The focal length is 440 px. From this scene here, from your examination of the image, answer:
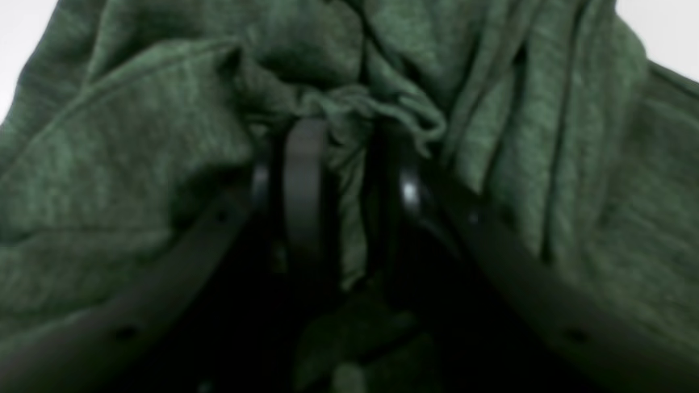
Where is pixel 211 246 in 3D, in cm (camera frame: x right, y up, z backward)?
(-2.3, -0.8, -7.7)

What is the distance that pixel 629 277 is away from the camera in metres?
0.115

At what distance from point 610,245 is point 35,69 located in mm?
160

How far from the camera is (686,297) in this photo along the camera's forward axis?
11.4 centimetres

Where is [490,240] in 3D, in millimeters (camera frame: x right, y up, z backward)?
(24, -8, -75)

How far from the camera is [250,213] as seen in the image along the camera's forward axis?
3.34 inches

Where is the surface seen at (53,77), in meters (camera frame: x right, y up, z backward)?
(-0.078, 0.032, -0.119)

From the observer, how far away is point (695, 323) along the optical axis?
0.373 feet

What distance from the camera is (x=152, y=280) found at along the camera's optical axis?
0.230 feet

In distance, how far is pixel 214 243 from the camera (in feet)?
0.255

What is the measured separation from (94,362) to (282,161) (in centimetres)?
4.9

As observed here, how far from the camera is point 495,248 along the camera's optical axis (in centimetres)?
7.3

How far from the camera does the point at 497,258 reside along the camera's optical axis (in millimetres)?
71

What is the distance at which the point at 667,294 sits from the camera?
0.114 meters
